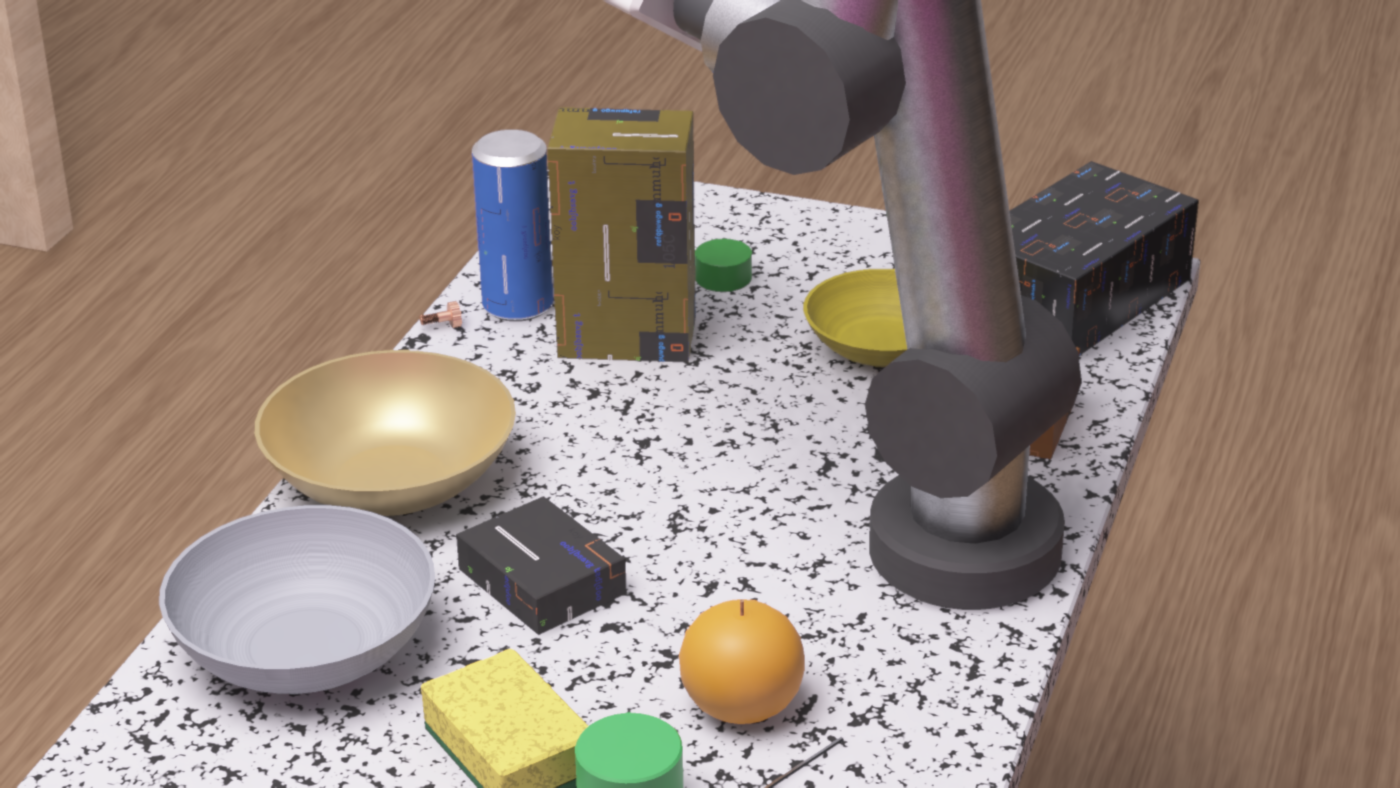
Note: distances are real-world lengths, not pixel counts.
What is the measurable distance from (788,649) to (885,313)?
0.465m

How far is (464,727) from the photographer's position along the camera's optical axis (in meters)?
1.416

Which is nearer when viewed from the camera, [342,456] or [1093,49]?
[342,456]

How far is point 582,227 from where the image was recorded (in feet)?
5.753

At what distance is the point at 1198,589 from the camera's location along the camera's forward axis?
2.696 m

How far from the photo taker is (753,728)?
4.806 feet

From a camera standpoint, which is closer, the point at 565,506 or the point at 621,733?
the point at 621,733

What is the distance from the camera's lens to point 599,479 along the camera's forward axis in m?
1.683

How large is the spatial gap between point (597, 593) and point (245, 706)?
0.736 feet

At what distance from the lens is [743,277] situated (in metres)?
1.890

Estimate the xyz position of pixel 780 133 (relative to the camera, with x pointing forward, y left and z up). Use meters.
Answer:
(1.420, -0.045, 0.146)

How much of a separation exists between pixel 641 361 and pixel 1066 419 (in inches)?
12.02

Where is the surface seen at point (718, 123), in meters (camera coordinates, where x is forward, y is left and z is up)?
(3.651, -0.027, 0.390)

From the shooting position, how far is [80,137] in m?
3.632

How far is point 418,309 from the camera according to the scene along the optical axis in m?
3.210

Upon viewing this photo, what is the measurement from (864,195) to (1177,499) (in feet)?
2.613

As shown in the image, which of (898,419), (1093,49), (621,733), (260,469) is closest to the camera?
(621,733)

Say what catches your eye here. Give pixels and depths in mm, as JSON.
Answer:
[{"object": "can", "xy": [513, 225], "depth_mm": 1810}, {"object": "box", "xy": [1102, 249], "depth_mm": 1799}]
